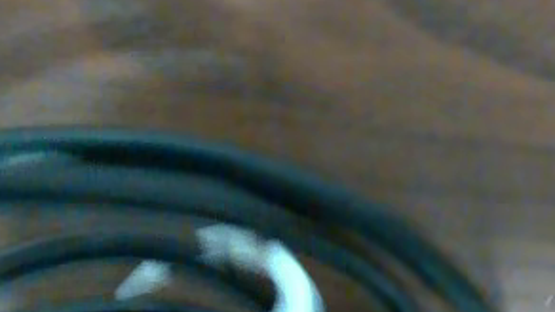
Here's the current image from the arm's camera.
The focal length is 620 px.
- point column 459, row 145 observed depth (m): 0.099
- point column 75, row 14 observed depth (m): 0.094
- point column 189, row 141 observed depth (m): 0.096
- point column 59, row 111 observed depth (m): 0.095
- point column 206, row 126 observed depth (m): 0.096
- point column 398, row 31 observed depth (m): 0.096
